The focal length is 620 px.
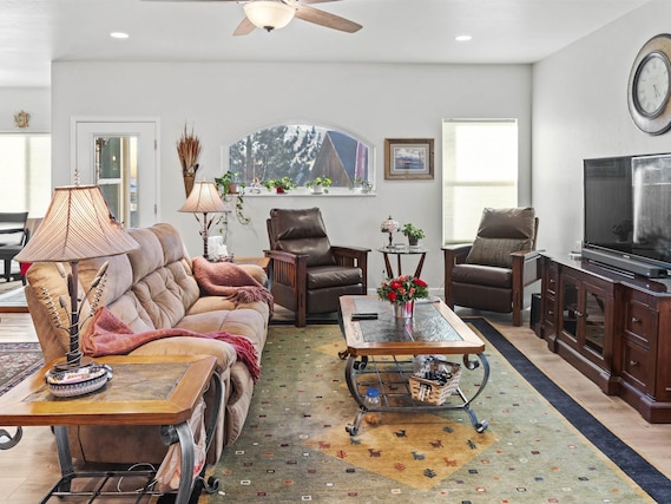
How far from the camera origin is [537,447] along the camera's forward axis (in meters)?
2.95

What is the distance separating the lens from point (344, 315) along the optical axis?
151 inches

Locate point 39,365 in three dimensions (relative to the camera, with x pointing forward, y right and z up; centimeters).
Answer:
(432, -205, -78)

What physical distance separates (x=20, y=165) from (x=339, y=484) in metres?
7.84

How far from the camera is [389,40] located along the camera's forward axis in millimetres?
5703

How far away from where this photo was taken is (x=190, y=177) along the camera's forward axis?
21.6ft

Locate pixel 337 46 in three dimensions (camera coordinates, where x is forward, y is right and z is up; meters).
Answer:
(5.93, 0.02, 1.96)

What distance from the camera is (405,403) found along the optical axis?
3536mm

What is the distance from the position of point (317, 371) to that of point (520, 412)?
4.55 feet

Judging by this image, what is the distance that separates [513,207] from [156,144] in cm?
395

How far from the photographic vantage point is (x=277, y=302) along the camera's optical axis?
5.83 meters

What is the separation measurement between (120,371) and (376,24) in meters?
3.86

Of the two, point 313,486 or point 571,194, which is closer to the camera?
point 313,486

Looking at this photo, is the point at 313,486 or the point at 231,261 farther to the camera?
the point at 231,261

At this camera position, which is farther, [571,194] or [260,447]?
[571,194]

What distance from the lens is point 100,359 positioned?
7.97ft

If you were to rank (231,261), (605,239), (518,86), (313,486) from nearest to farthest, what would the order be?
(313,486) < (605,239) < (231,261) < (518,86)

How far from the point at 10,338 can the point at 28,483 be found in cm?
288

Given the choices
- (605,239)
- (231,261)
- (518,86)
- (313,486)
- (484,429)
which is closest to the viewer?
(313,486)

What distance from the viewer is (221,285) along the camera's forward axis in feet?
15.5

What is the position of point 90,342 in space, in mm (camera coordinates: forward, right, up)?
(2479, -974, -361)

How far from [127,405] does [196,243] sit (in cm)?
496

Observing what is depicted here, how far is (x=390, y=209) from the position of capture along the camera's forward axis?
685 cm
